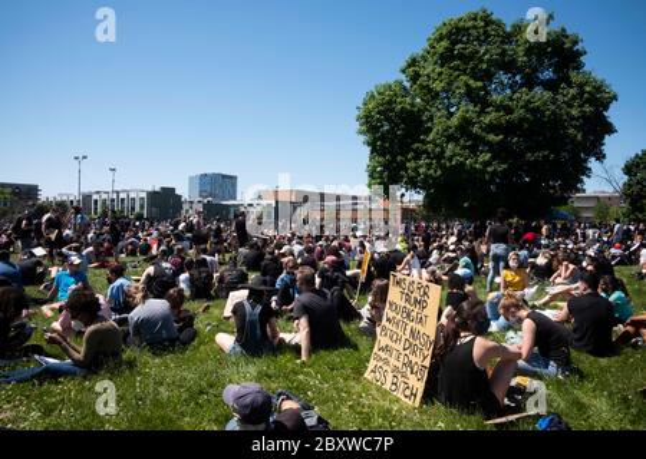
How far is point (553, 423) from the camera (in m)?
4.715
